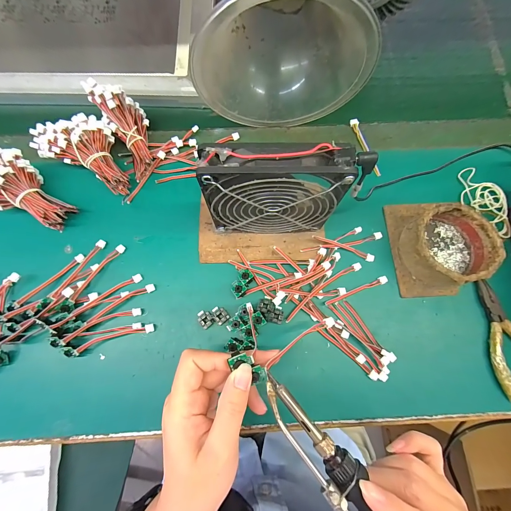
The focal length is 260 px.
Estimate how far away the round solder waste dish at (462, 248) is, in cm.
27.7
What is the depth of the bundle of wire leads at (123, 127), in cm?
31.3
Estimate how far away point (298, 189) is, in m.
0.227
